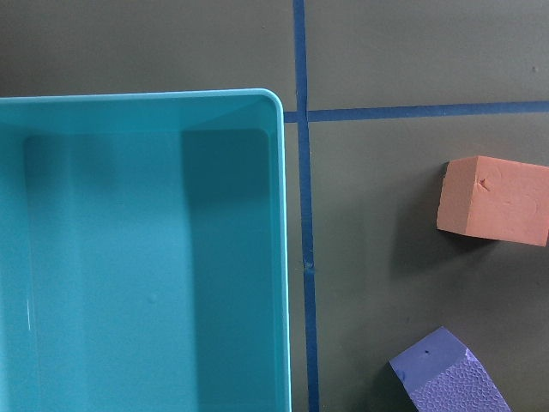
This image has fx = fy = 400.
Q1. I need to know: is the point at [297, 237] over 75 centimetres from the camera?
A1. No

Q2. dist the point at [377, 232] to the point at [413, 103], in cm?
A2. It's about 12 centimetres.

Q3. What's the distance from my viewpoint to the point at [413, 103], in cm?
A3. It's 35 centimetres away.

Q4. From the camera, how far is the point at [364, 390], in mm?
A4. 370 millimetres, roughly.

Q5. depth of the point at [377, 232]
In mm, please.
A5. Depth: 361 millimetres.

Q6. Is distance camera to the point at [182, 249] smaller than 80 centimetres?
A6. Yes

